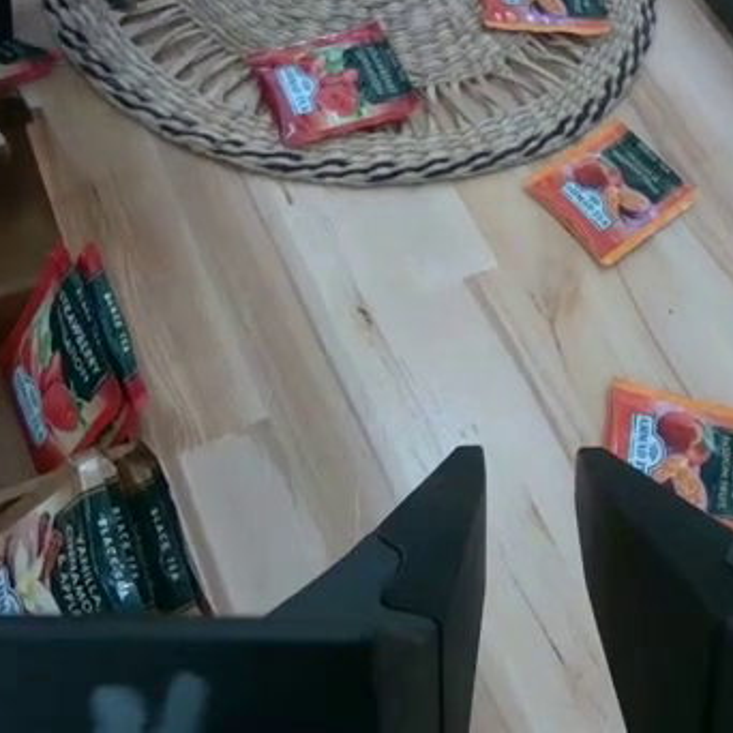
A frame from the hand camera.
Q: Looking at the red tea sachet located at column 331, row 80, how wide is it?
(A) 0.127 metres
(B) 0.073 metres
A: B
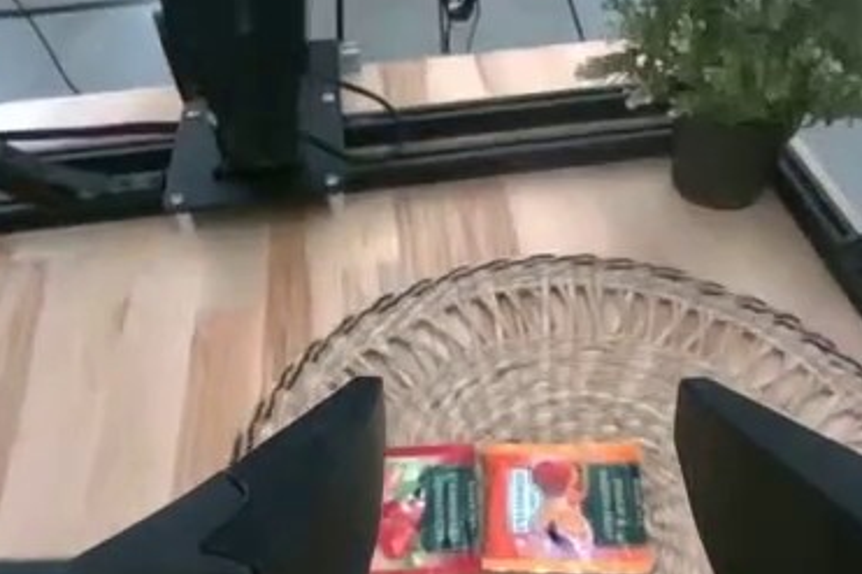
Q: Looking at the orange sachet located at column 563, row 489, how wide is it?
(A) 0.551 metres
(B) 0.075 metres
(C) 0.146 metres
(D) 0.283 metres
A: B
